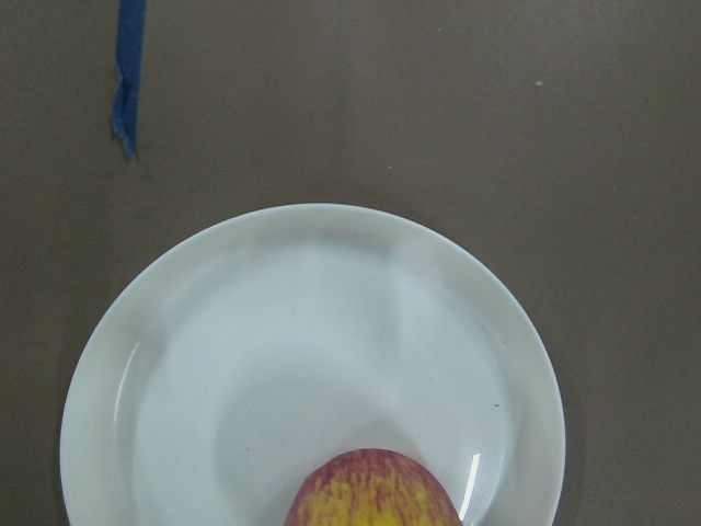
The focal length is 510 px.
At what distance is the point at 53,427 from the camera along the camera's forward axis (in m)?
0.201

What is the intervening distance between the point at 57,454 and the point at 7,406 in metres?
0.027

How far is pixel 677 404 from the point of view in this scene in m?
0.213

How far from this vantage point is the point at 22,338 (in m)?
0.198

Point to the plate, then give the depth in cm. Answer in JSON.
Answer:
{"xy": [307, 351], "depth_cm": 19.8}

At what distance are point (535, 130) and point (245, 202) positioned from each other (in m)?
0.119

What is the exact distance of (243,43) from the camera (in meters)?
0.196

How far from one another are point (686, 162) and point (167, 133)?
20.9cm

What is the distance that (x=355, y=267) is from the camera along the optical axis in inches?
7.64

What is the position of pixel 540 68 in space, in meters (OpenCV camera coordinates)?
(0.076, -0.079, 0.204)

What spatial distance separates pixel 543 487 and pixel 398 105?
0.519 ft

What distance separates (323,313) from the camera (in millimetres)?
197

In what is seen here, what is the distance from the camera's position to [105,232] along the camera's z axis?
0.646ft

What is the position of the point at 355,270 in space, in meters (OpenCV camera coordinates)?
(0.002, 0.002, 0.194)

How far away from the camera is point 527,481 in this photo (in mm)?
196
